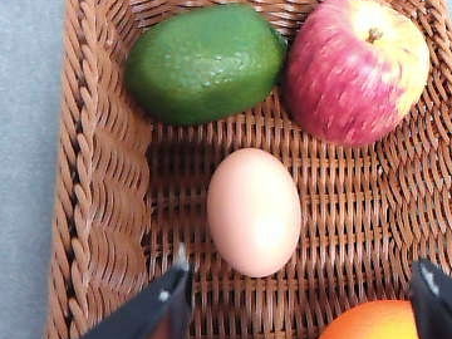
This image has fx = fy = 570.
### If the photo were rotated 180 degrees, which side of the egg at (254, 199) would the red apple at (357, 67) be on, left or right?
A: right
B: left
B

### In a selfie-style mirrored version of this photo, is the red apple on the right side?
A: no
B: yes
A

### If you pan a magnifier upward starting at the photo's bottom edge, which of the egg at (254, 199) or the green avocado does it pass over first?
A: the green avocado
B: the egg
B

